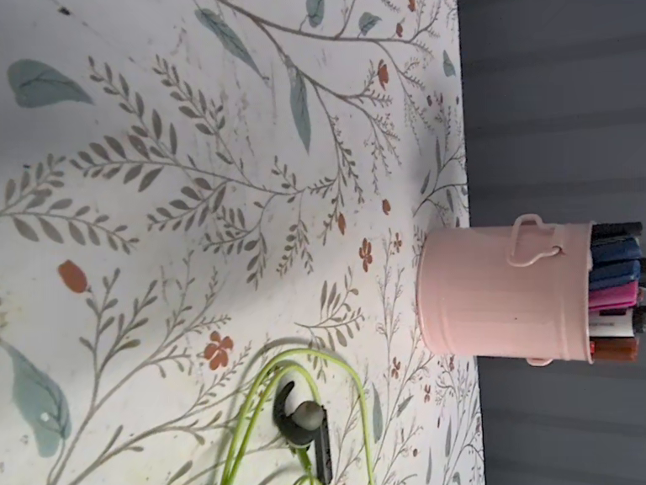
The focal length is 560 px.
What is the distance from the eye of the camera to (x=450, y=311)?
38.1 cm

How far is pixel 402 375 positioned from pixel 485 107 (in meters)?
0.29

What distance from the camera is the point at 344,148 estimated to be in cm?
30.8

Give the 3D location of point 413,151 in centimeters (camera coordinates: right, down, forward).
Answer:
(6.5, -5.7, 39.2)

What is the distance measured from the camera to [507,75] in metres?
0.53

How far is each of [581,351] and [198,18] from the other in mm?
286

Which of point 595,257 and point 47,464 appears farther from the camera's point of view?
point 595,257

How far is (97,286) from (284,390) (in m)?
0.10

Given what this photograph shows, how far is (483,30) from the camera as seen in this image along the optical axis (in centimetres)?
53.5

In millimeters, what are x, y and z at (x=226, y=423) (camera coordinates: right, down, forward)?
(-35, 66, 221)

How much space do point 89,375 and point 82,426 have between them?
0.01 meters

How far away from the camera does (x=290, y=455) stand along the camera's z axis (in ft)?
0.84

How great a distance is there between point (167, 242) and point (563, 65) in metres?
0.43

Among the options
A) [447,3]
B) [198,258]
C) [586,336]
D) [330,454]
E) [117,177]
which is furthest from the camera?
[447,3]

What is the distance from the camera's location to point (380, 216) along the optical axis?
344 mm

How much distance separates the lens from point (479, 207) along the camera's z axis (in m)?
0.56

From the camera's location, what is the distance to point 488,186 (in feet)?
1.81

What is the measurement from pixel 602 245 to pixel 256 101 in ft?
0.78

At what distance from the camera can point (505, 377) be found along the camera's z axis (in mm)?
571

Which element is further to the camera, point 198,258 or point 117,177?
point 198,258

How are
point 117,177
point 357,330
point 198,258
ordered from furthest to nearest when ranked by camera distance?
point 357,330 > point 198,258 > point 117,177

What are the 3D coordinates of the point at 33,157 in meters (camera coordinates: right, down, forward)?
(-0.073, -0.019, 0.162)
